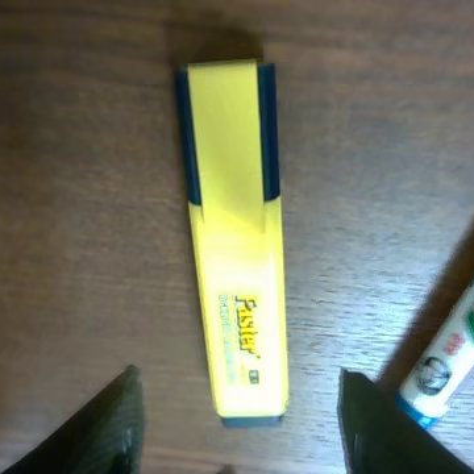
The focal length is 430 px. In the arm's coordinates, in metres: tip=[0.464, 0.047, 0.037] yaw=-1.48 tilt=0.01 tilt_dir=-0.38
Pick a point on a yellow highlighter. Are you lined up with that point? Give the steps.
Yellow highlighter: pixel (225, 90)
Going straight down, the gripper lands at: (243, 310)
Error right in the picture ≈ -0.003 m
Error up in the picture ≈ 0.062 m
Picture right, in the arm's axes = (cos(yaw), sin(yaw)) = (cos(-1.48), sin(-1.48)) = (0.091, -0.996)
Picture up, in the arm's axes = (-sin(yaw), cos(yaw)) = (0.996, 0.091)
Move = error right * picture right + error up * picture up = -0.003 * (0.091, -0.996) + 0.062 * (0.996, 0.091) = (0.061, 0.009) m
New position = tip + move = (0.464, 0.047) + (0.061, 0.009) = (0.525, 0.056) m
Distance to move = sqrt(0.061^2 + 0.009^2) = 0.062 m
Lined up (within 0.02 m)? 0.062 >= 0.02, so no
